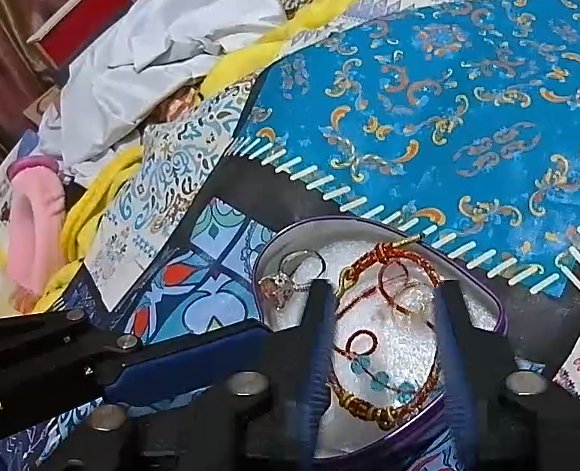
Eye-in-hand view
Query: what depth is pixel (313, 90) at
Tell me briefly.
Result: Seen from the camera, pixel (313, 90) lies at a depth of 259 millimeters.
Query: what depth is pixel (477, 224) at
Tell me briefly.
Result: Seen from the camera, pixel (477, 224) lies at a depth of 200 millimeters.
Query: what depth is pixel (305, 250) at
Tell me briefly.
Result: Seen from the camera, pixel (305, 250) lies at a depth of 199 millimeters.
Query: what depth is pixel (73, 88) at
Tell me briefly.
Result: Seen from the camera, pixel (73, 88) lies at a depth of 746 millimeters.
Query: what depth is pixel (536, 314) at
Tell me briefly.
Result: Seen from the camera, pixel (536, 314) lies at a depth of 167 millimeters.
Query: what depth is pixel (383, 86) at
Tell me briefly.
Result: Seen from the camera, pixel (383, 86) lies at a depth of 252 millimeters.
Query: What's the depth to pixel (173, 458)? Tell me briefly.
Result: Looking through the camera, pixel (173, 458) is about 73 millimeters away.
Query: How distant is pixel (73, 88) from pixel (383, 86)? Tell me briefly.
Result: A straight line from pixel (383, 86) to pixel (73, 88) would be 691 millimeters long.
